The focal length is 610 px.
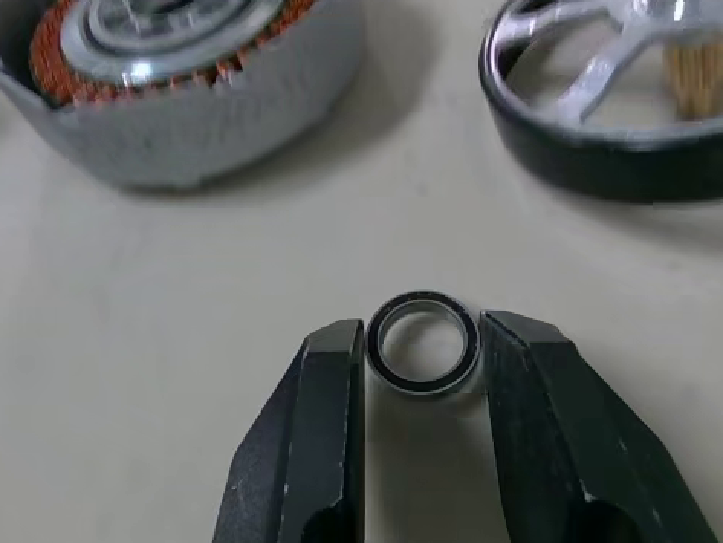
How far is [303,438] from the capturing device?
0.069m

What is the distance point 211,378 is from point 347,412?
5.3 centimetres

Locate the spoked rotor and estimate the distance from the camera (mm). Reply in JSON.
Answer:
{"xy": [680, 49], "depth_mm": 118}

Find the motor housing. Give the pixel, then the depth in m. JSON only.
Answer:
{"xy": [179, 40], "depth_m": 0.139}

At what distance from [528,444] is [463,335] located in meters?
0.037

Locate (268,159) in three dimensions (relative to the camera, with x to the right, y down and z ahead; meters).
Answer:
(-0.023, -0.028, 0.149)

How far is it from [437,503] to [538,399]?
35mm

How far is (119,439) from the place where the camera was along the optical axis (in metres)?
0.112

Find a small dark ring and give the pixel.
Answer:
(421, 344)

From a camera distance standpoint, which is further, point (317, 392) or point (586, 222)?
point (586, 222)

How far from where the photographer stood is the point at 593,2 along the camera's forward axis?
0.122m

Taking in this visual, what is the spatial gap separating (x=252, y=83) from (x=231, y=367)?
0.195 feet

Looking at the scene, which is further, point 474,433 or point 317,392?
point 474,433

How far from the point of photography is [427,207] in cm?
13.2

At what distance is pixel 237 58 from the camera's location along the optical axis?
13.5cm

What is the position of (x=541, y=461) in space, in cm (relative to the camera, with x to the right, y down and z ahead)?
(2.1, 2.2, 7.1)

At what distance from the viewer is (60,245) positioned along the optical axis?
0.475ft

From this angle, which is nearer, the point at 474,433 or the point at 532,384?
the point at 532,384

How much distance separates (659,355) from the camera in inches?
4.15

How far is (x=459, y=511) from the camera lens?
97 mm
